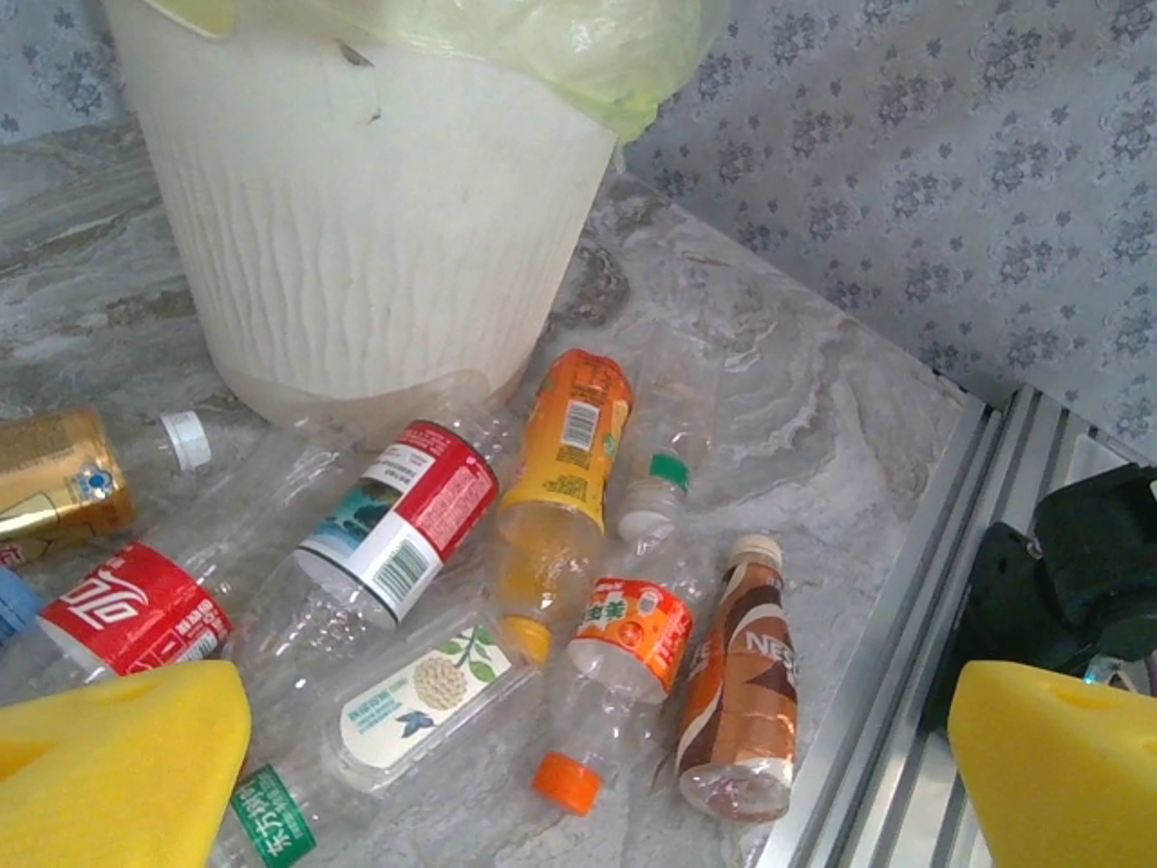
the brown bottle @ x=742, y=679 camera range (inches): 14
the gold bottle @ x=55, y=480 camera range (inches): 13
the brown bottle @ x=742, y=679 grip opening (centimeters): 5
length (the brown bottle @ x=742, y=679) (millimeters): 164
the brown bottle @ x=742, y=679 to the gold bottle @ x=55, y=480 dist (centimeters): 34
